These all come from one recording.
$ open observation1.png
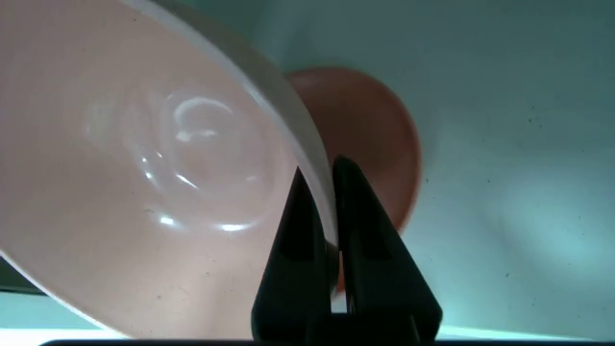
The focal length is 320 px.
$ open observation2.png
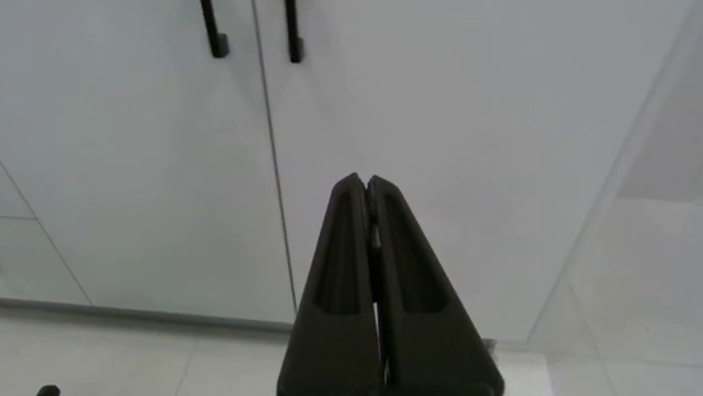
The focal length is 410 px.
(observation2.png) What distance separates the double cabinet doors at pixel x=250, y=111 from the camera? It's about 460 mm away.
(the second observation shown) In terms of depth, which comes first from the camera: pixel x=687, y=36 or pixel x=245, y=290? Pixel x=687, y=36 is the nearer one.
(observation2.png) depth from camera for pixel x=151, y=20 399 mm from the camera.
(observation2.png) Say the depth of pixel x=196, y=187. Somewhere near 540 mm.
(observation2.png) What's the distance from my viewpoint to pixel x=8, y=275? About 709 mm.
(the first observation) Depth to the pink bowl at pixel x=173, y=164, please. Looks like 160 mm.
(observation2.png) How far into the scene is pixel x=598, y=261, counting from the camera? 926 mm from the camera.
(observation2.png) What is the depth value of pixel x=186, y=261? 641 mm from the camera.
